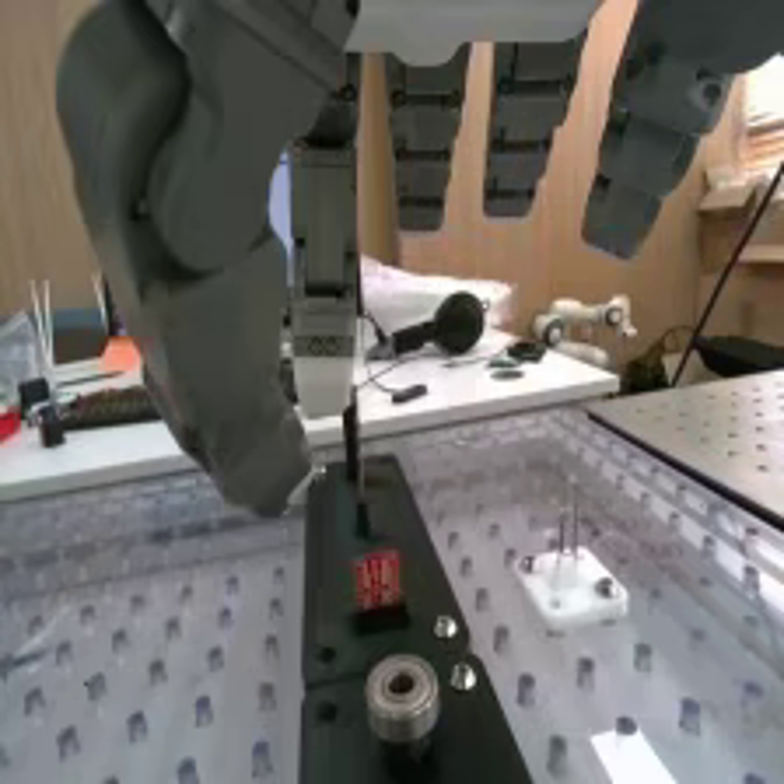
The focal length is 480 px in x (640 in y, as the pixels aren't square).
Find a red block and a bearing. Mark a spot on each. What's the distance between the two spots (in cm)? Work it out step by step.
Red block: pixel (379, 582), depth ≈ 20.8 cm
Bearing: pixel (404, 701), depth ≈ 14.8 cm
Offset in the image plane ≈ 1.4 cm
Depth offset = 20.8 − 14.8 = 6.0 cm
Total distance = √(offset in the image plane² + depth offset²) = √(1.4² + 6.0²) = 6.2 cm
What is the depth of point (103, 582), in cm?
27.1
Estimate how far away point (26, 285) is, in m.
2.43
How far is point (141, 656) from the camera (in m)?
0.21
